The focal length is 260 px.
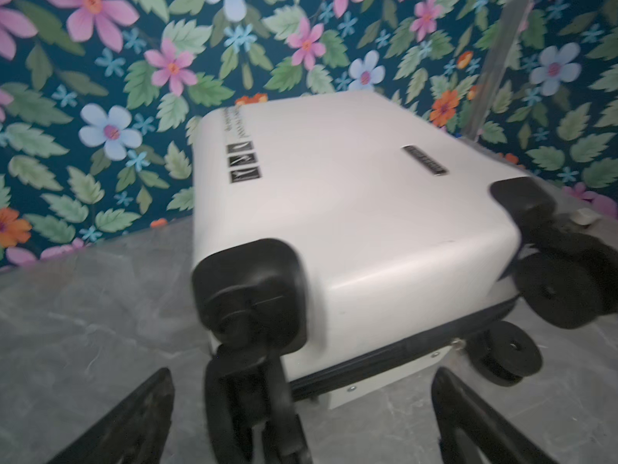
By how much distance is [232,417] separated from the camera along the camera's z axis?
132 mm

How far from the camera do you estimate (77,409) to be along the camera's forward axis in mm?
315

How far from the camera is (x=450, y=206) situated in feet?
0.642

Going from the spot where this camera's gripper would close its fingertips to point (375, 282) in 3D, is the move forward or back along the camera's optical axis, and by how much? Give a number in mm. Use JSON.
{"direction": "forward", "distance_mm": 66}

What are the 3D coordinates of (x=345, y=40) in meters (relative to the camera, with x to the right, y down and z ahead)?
(0.071, -0.347, 0.505)

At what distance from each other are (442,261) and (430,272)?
11 millimetres

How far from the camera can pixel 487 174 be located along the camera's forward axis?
223mm

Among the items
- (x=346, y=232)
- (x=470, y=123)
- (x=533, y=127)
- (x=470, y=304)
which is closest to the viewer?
(x=346, y=232)

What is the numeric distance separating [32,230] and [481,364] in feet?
2.503

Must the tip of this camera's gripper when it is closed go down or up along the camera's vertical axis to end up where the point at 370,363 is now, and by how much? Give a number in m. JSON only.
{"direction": "down", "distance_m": 0.048}

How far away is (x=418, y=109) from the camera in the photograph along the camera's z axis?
0.663 m

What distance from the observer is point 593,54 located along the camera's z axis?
19.37 inches

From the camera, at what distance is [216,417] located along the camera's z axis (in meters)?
0.129

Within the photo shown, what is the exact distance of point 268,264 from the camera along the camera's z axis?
161 mm

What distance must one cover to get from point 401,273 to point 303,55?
1.561ft

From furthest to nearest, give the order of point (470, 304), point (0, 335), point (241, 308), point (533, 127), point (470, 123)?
1. point (470, 123)
2. point (533, 127)
3. point (0, 335)
4. point (470, 304)
5. point (241, 308)

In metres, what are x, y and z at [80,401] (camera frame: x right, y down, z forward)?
(-0.287, 0.200, 0.321)

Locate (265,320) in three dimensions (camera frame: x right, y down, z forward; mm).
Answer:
(-27, 52, 163)

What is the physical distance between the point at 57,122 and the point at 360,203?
0.511 metres

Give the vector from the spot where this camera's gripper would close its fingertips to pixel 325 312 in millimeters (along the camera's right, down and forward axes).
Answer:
(11, -5, 67)

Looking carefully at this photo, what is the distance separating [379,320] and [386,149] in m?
0.159

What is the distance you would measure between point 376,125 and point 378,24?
0.340 m

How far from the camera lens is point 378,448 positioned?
0.274 metres

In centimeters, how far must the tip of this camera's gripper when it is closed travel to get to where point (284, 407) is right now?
4.9

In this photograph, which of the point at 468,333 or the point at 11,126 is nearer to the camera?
the point at 468,333

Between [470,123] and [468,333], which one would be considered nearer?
[468,333]

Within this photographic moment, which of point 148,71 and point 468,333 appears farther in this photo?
point 148,71
